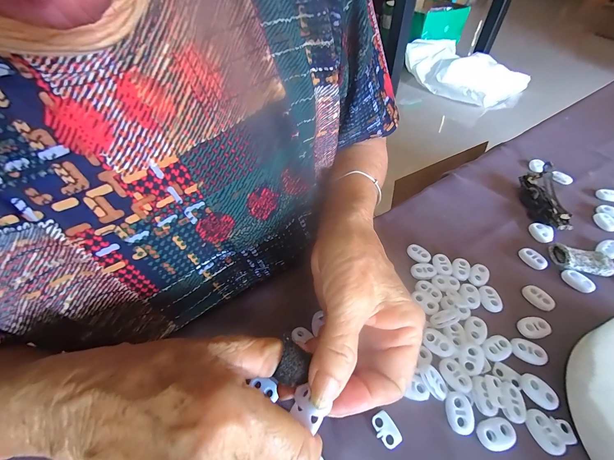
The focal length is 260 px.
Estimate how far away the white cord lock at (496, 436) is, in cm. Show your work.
Opposite edges: (476, 433), (516, 433)
Actual size ≈ 2.5 cm
Size in the image = 516 - 476 = 40 px
Depth = focal length · actual size / size in the image = 260 · 2.5 / 40 = 16.2 cm
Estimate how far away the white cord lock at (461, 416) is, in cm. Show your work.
Opposite edges: (454, 391), (463, 435)
Actual size ≈ 2.9 cm
Size in the image = √((463 - 454)² + (435 - 391)²) = 45 px
Depth = focal length · actual size / size in the image = 260 · 2.9 / 45 = 16.8 cm
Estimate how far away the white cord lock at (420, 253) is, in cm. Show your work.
Opposite edges: (407, 247), (429, 261)
Actual size ≈ 2.5 cm
Size in the image = √((429 - 407)² + (261 - 247)²) = 26 px
Depth = focal length · actual size / size in the image = 260 · 2.5 / 26 = 25.0 cm
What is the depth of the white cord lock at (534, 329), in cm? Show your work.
Opposite edges: (517, 328), (551, 327)
Actual size ≈ 2.6 cm
Size in the image = √((551 - 517)² + (328 - 327)²) = 34 px
Depth = focal length · actual size / size in the image = 260 · 2.6 / 34 = 19.9 cm
